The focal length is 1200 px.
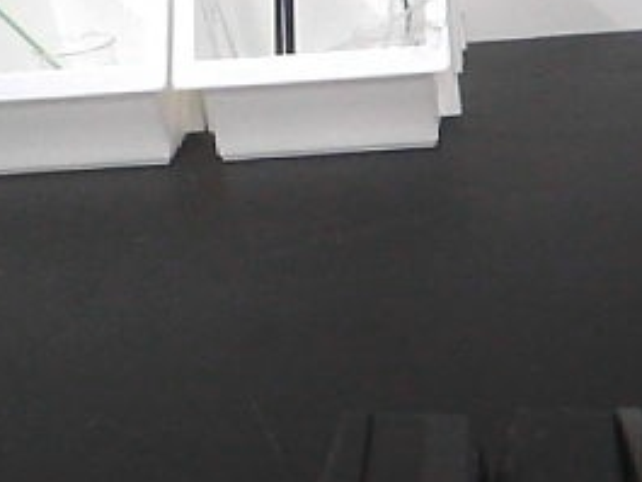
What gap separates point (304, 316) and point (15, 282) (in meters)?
0.158

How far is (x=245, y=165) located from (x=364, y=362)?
24.2 cm

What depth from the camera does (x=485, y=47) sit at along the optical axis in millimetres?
870

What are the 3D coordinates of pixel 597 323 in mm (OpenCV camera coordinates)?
(116, 35, 497)

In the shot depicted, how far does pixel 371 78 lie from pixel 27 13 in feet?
0.986

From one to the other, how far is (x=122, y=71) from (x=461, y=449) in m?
0.603

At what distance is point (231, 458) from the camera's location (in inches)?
17.63

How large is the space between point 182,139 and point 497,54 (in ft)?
0.793

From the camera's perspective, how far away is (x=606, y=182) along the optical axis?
0.624 meters

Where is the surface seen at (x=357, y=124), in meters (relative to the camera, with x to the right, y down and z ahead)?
(0.021, -0.068, 0.695)

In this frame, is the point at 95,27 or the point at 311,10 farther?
the point at 95,27

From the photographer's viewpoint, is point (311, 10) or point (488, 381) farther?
point (311, 10)

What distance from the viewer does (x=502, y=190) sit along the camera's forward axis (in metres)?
0.635

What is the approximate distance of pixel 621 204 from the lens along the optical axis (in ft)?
1.960

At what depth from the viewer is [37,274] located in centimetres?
61.6

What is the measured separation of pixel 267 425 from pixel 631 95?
38.4 cm

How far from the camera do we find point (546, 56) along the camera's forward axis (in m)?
0.830

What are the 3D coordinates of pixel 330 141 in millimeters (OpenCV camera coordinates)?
(6, -58, 706)

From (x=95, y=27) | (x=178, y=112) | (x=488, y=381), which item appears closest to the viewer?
(x=488, y=381)

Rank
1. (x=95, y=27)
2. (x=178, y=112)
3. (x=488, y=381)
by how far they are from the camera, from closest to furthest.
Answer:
(x=488, y=381), (x=178, y=112), (x=95, y=27)

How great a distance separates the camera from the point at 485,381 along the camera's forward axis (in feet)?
1.536

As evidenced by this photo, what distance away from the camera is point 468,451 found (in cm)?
11.0
